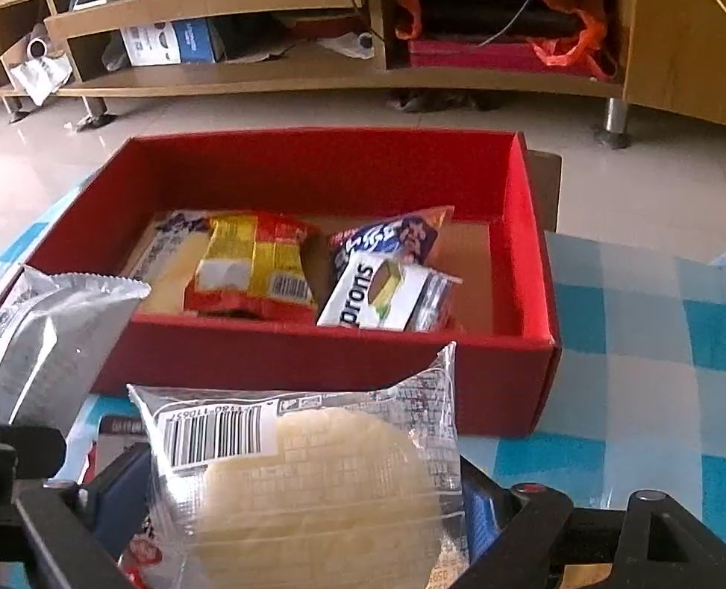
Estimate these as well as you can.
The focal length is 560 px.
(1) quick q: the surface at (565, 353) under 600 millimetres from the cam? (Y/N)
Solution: Y
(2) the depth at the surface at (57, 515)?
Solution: About 72 millimetres
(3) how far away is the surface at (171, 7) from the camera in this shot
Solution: About 860 millimetres
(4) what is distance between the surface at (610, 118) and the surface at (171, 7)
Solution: About 797 millimetres
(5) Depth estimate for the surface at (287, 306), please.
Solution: About 315 millimetres
